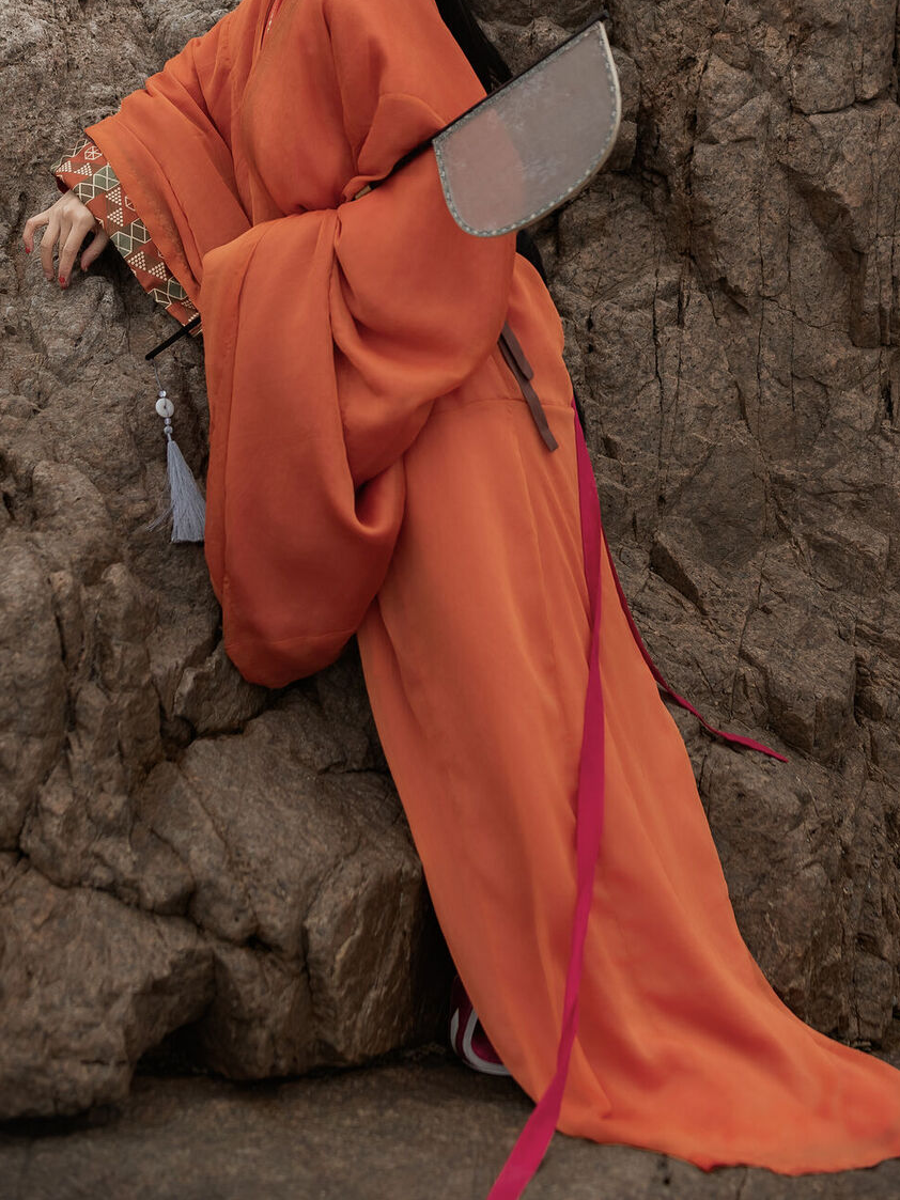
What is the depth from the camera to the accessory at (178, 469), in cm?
392.0
